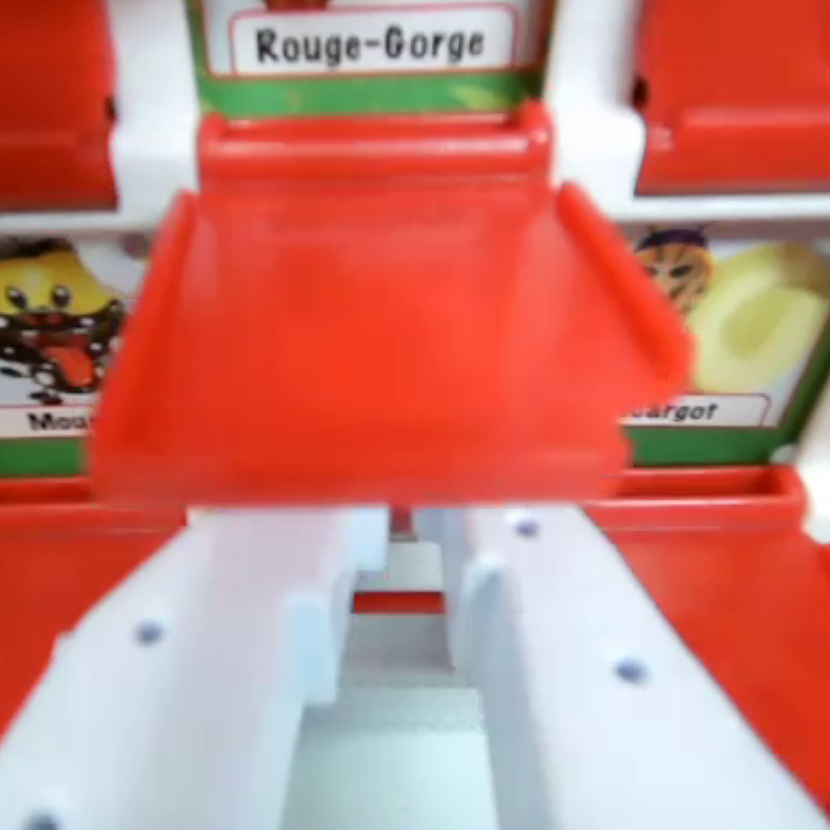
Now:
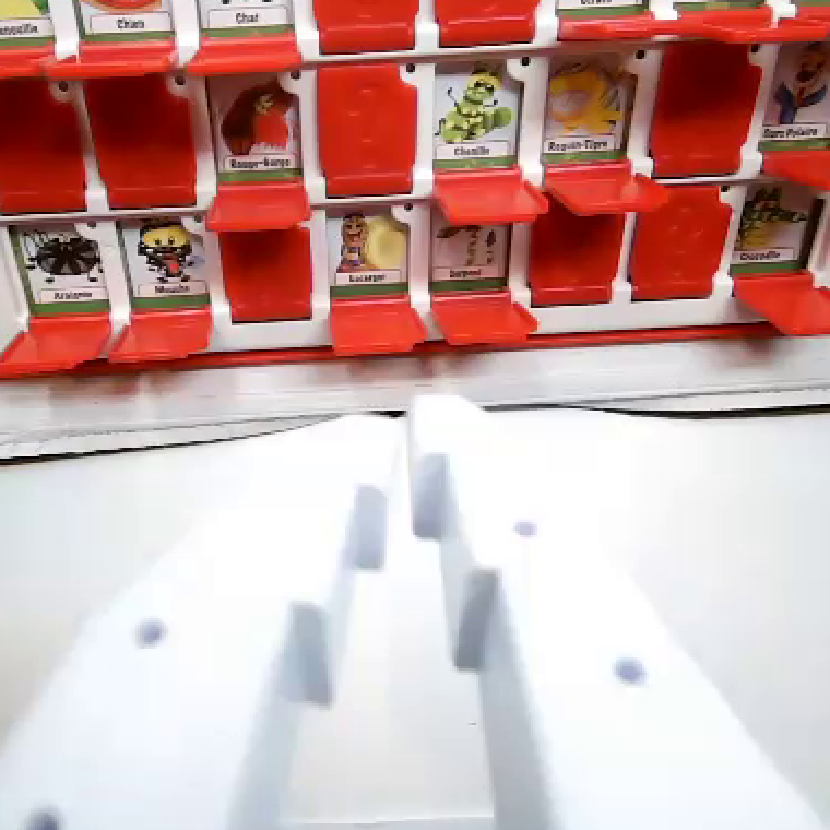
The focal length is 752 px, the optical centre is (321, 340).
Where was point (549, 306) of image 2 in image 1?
out of view
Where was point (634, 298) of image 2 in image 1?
out of view
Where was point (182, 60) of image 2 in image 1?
out of view
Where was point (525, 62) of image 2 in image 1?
out of view
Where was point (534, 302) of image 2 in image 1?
out of view
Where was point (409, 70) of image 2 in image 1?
out of view
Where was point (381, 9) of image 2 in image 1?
out of view
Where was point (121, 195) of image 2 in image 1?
out of view
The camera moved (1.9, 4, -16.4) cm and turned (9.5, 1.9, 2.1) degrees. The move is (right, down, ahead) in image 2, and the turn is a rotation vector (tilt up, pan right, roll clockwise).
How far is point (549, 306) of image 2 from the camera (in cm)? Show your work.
Match in image 1: out of view, so can't triangulate
Estimated depth ≈ 24.5 cm
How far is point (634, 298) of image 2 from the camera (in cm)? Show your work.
Match in image 1: out of view, so can't triangulate
Estimated depth ≈ 24.4 cm
